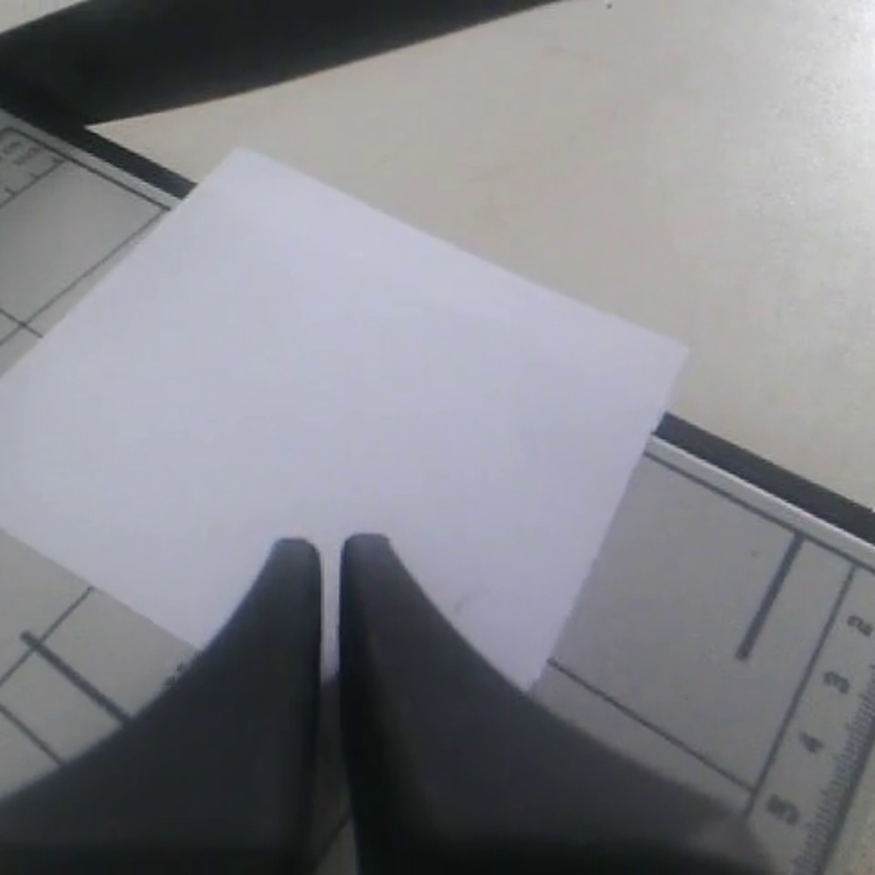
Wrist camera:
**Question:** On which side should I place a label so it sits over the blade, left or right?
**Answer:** left

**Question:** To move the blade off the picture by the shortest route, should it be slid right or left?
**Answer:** left

